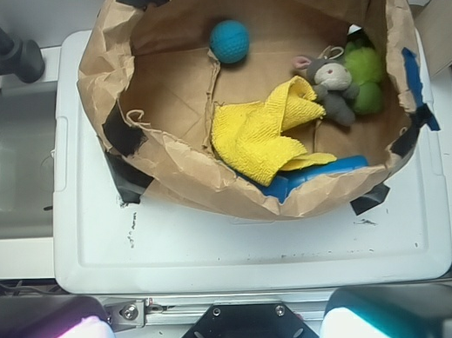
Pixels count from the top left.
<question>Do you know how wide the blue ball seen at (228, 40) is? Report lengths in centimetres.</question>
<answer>around 4 centimetres</answer>
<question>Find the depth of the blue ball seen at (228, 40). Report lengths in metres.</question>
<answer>around 0.27 metres</answer>
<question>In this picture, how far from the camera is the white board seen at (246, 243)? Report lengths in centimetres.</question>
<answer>around 28 centimetres</answer>
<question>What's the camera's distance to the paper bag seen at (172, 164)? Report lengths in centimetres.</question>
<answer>around 17 centimetres</answer>
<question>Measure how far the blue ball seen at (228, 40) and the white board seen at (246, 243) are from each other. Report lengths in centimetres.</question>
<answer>around 20 centimetres</answer>
